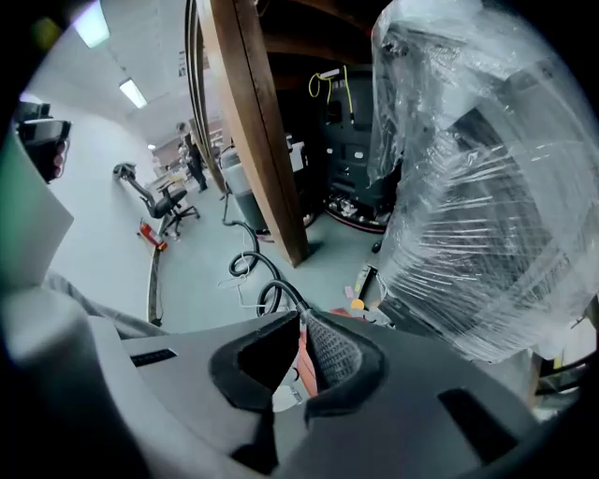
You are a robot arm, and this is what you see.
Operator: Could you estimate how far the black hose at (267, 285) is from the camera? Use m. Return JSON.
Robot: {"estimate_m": 0.743}
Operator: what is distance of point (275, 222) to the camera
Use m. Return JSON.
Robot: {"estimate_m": 0.652}
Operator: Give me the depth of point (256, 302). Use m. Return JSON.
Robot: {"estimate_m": 0.809}
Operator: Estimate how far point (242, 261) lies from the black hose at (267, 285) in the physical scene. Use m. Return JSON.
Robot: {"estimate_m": 0.410}
